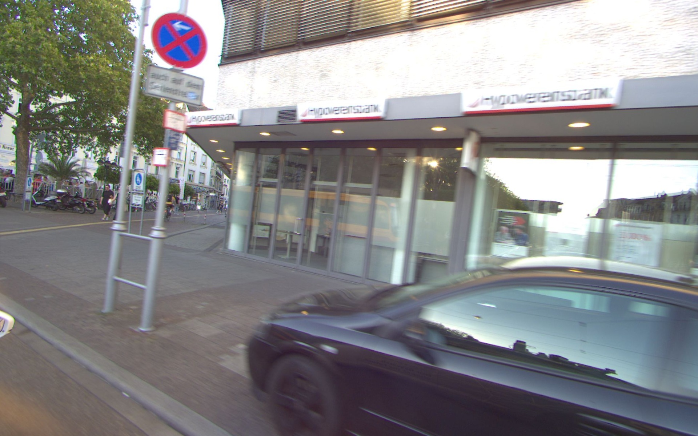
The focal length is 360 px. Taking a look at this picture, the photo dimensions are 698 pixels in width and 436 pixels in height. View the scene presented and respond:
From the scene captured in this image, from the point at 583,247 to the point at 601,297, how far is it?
5.23 metres

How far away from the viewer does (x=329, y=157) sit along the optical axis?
33.5 feet

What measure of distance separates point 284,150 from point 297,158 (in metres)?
2.24

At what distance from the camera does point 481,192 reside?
678cm

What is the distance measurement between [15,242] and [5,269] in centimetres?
355

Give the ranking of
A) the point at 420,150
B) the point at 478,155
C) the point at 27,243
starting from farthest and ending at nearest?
the point at 27,243 > the point at 420,150 > the point at 478,155

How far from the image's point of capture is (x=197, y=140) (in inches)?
395

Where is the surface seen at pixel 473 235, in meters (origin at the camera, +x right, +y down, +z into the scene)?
(2.34, 0.13, 6.80)

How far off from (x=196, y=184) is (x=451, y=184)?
7364 cm

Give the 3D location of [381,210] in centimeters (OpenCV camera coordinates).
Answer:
(66, -34, 762)

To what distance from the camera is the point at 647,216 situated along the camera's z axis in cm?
1397

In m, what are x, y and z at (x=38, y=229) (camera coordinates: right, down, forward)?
(-10.33, 0.05, 11.88)

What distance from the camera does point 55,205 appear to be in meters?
19.6

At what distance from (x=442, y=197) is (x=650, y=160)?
6929mm

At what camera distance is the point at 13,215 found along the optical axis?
612 inches

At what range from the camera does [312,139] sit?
811 cm

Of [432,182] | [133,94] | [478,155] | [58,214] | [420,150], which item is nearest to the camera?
[133,94]

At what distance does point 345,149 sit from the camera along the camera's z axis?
8.10 meters

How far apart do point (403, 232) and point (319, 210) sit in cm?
588

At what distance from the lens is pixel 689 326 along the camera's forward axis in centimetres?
154

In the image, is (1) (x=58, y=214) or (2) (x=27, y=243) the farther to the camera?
(1) (x=58, y=214)

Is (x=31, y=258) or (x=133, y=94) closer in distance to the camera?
(x=133, y=94)

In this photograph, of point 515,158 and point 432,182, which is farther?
point 432,182
